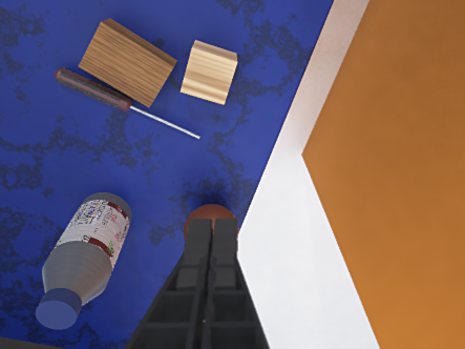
What move in the plane normal to the approach direction makes the tool tip face the block @ 127,62 head-on?
Move the gripper 0.087 m left and 0.023 m up.

To center the gripper on the screwdriver, go left or right?
Should be left.

What is the remaining forward travel for the fingers to reach the bottle?
Something like 0.132 m.

Is the spot at pixel 151,0 positioned less than 0.1 m from the arm's fingertips?
No

